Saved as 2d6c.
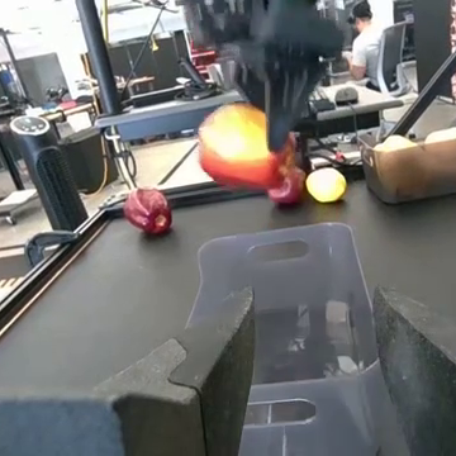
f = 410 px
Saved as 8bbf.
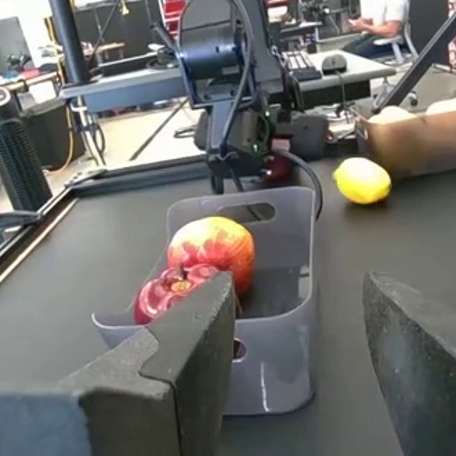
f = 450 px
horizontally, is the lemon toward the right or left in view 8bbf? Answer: Right.
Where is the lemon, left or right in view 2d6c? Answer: Right.
